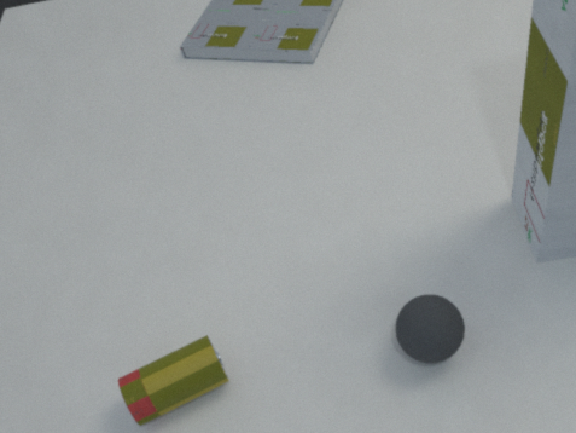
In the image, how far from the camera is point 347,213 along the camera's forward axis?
0.506 meters

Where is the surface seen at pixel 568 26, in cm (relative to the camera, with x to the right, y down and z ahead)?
(13.9, -9.4, 32.2)

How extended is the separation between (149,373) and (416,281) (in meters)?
0.189

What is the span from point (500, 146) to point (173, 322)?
0.293 m

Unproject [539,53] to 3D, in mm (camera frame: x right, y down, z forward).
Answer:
(144, -93, 373)

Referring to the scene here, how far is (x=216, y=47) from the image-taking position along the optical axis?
0.674 metres

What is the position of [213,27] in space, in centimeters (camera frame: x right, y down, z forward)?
(-7.7, -19.6, 70.2)

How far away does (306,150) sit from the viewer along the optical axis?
0.565 m

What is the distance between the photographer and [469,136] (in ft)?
1.772

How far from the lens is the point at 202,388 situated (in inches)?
15.87

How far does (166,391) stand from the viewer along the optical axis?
0.396m

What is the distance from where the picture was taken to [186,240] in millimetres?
519

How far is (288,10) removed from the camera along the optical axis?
69.8cm

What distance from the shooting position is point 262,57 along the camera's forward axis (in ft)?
2.186
